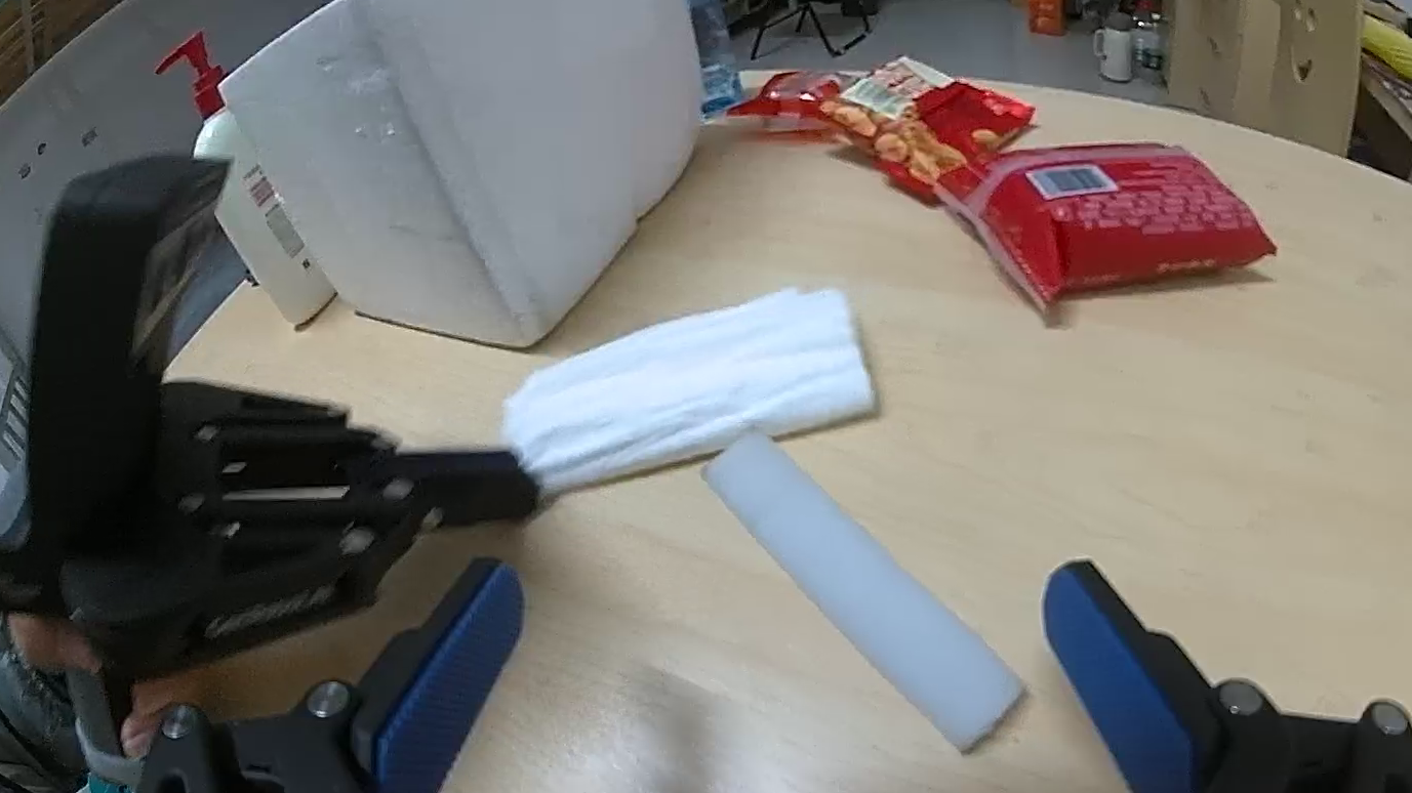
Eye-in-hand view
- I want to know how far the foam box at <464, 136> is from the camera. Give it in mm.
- 183 millimetres, roughly.
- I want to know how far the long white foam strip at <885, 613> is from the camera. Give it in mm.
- 144 millimetres, roughly.
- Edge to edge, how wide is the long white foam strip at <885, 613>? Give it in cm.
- It measures about 2.2 centimetres.
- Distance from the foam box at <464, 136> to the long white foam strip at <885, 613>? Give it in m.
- Around 0.196 metres, point to point.
